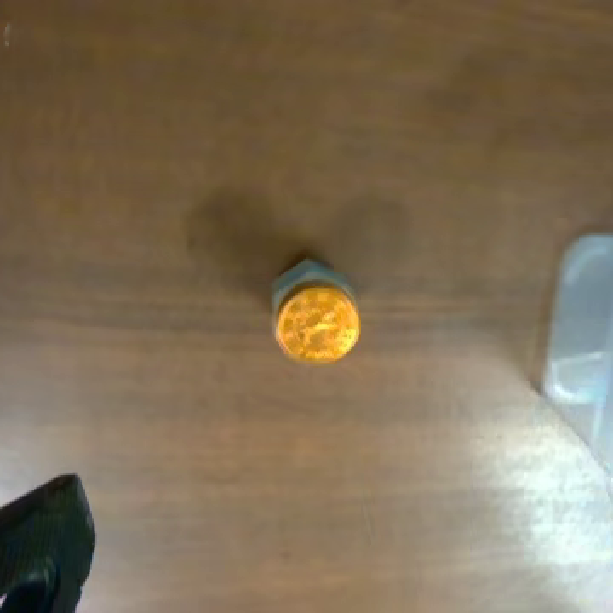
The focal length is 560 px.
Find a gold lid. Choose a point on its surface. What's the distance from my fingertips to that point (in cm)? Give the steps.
Where the fingertips would meet: at (359, 503), depth ≈ 9.5 cm
Gold lid: at (317, 326), depth ≈ 26.1 cm
Forward = object depth - fingertip depth = 26.1 - 9.5 = 16.6 cm
Right of the fingertips ≈ -2.1 cm
Down from the fingertips ≈ -2.5 cm
Straight-line distance = √(forward² + right² + down²) = √(16.6² + (-2.1)² + (-2.5)²) = 16.9 cm
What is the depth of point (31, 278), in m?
0.281
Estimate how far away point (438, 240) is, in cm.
31.7
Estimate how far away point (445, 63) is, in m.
0.290
